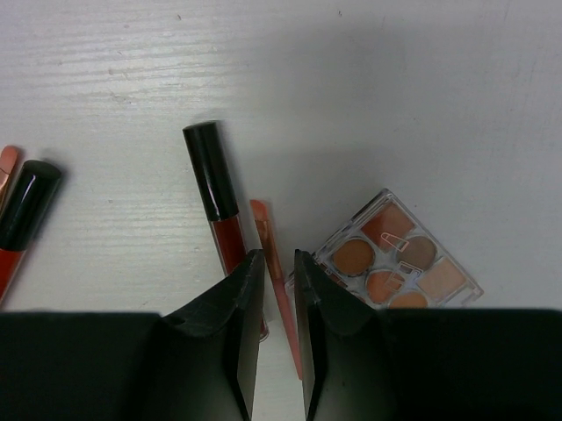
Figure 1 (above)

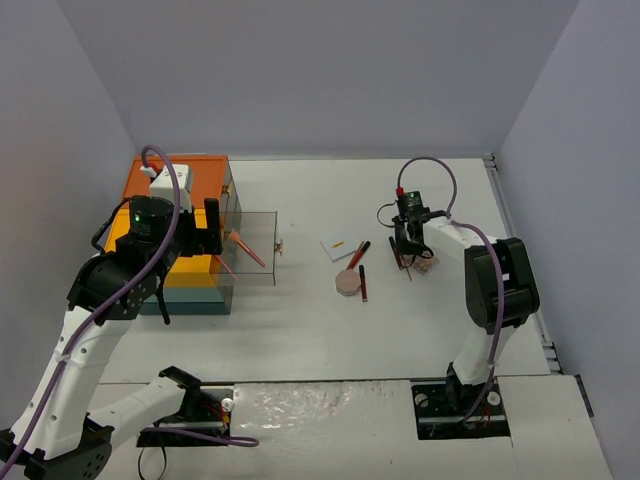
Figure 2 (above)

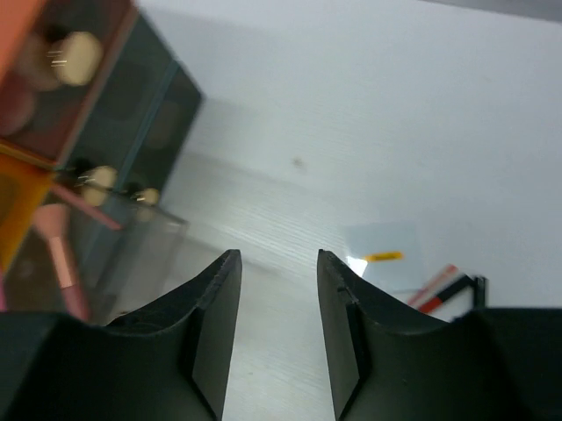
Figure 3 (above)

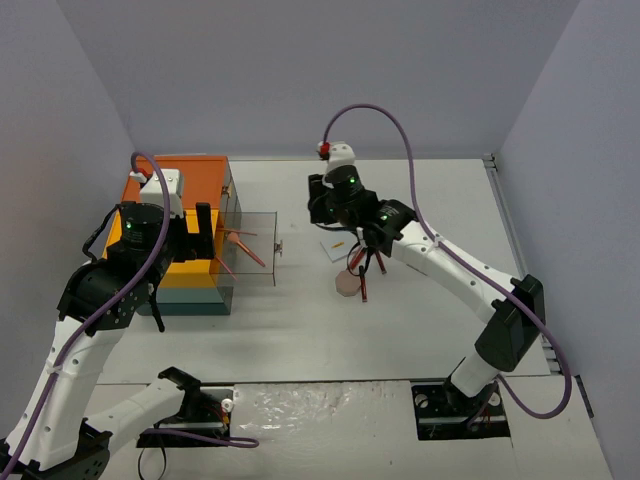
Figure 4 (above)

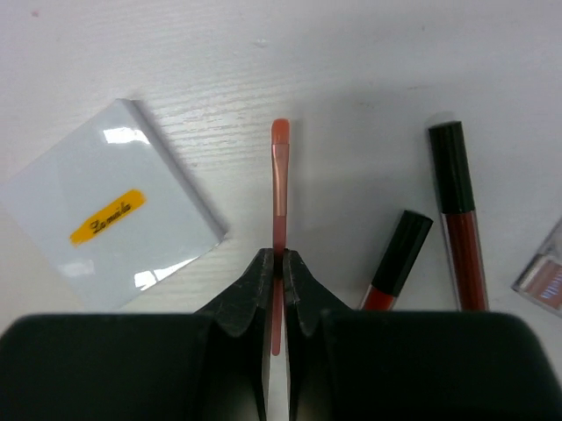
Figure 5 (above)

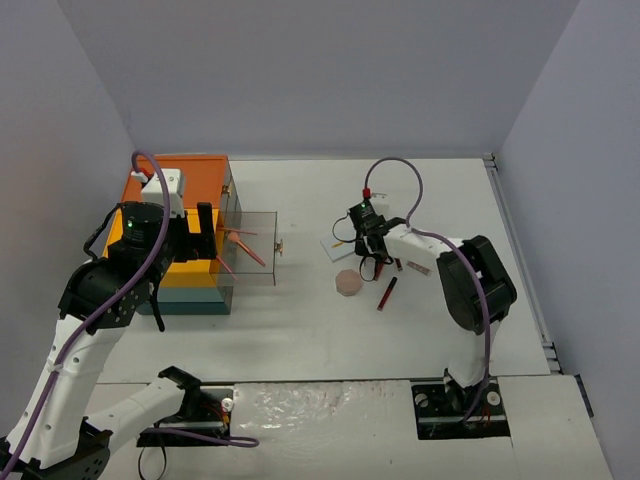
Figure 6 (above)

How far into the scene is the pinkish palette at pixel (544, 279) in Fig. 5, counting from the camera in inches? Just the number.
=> 6.3
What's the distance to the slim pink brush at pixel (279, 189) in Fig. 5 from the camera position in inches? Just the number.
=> 6.1
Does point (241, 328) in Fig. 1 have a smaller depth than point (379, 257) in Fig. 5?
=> yes
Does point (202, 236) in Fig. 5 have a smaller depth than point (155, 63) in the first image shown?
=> no
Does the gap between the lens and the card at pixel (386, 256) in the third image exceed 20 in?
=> no
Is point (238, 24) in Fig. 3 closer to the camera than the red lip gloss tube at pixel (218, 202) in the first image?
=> no
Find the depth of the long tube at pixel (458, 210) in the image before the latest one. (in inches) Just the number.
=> 5.9
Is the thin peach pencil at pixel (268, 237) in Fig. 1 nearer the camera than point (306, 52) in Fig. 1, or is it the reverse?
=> point (306, 52) in Fig. 1
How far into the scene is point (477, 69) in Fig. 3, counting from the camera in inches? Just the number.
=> 16.1
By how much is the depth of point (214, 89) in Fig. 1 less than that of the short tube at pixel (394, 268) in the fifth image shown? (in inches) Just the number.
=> 0.9
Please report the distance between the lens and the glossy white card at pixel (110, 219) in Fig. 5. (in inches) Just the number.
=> 6.1
